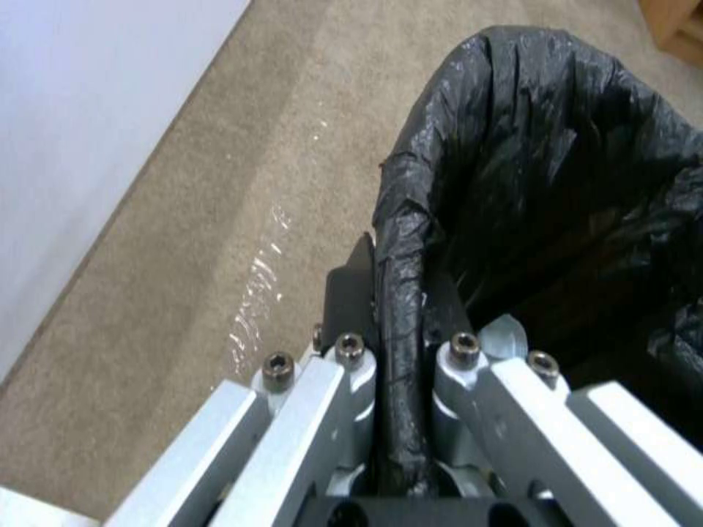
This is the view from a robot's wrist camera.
In the depth comparison of the spot at pixel (685, 103) and the spot at pixel (305, 159), the closer one is the spot at pixel (305, 159).
Of the spot at pixel (343, 469) and the spot at pixel (424, 107), the one nearer the lens is the spot at pixel (343, 469).
The spot at pixel (129, 354) lies at roughly 414 millimeters from the camera.
The camera depth at the spot at pixel (615, 131) is 143 millimeters.
The camera depth at the spot at pixel (170, 308) is 447 millimeters.
A straight line from the spot at pixel (305, 159) to the spot at pixel (424, 107) would be 496 millimeters long.
As the crow flies, the spot at pixel (615, 131) to the spot at pixel (685, 103) is 1270 millimeters.
